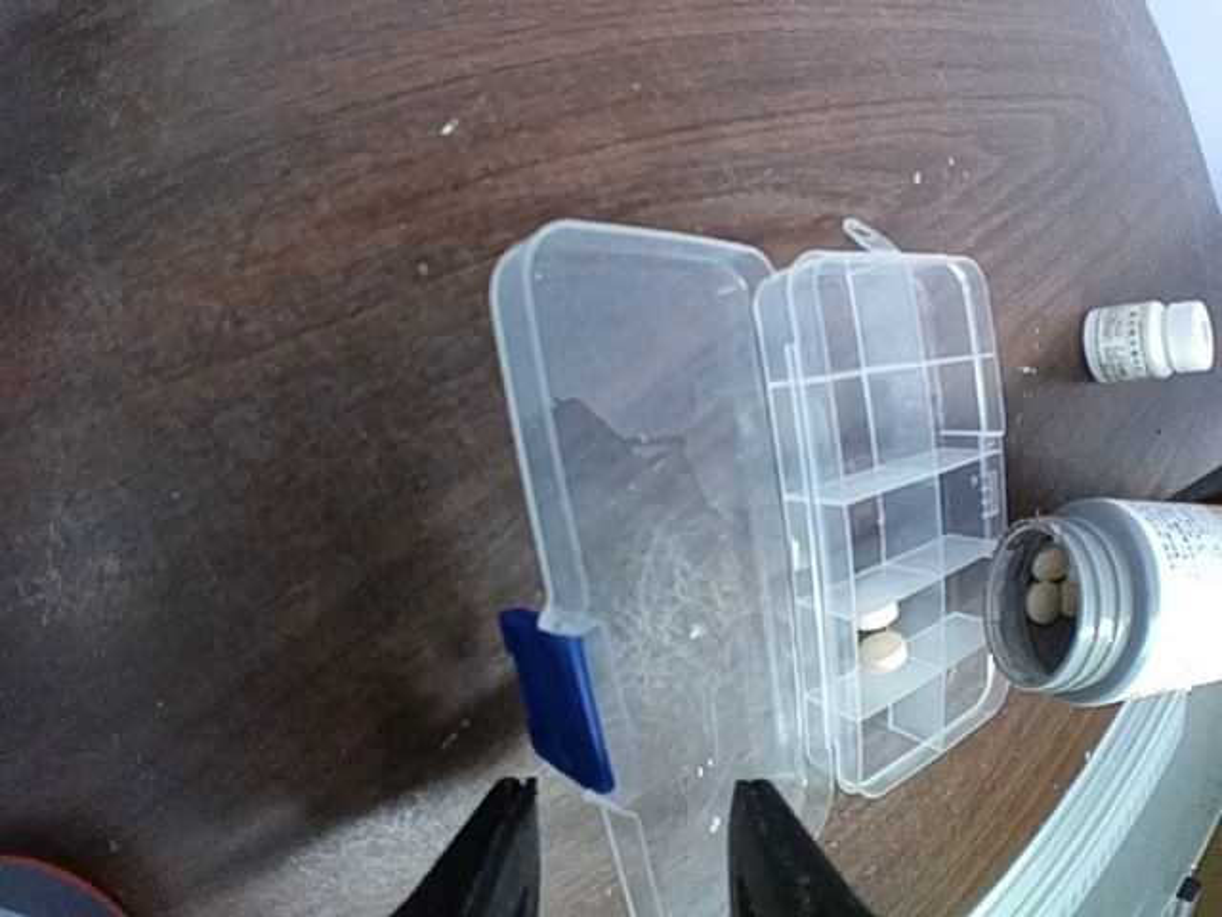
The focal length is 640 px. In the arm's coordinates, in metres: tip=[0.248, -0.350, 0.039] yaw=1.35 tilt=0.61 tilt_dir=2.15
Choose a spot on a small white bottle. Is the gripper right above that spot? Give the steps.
Small white bottle: pixel (1138, 339)
Where the gripper would land: (566, 741)
Offset right in the image ≈ 0.207 m
Offset up in the image ≈ 0.105 m
Image right, in the arm's axes = (cos(yaw), sin(yaw)) = (cos(1.35), sin(1.35)) = (0.219, 0.976)
Image up, in the arm's axes = (-sin(yaw), cos(yaw)) = (-0.976, 0.219)
Move = offset right · image right + offset up · image up = 0.207 · (0.219, 0.976) + 0.105 · (-0.976, 0.219) = (-0.057, 0.225) m
Target = tip + move = (0.248, -0.350) + (-0.057, 0.225) = (0.191, -0.125) m
Distance to move = √((-0.057)² + 0.225²) = 0.232 m
Lined up (within 0.02 m)? 0.232 ≥ 0.02, so no
